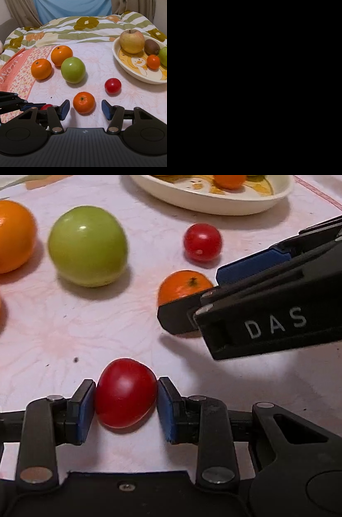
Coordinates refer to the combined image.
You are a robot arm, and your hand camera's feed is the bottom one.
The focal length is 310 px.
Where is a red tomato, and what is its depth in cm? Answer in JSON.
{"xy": [125, 394], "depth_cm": 13.5}
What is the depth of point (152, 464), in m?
0.142
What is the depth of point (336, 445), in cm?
6.3
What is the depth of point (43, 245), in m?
0.244
